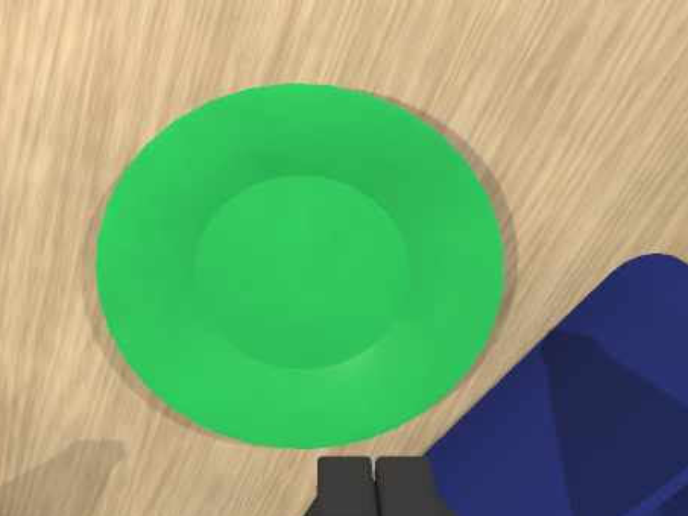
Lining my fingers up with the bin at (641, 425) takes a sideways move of 97 mm to the right.
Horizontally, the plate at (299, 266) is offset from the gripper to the left.
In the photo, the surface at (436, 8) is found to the right of the gripper.
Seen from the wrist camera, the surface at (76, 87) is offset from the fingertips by 97 mm to the left.
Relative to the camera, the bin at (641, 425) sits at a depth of 185 mm.
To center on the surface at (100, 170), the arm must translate left.
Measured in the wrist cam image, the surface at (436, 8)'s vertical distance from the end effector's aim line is 75 mm up.
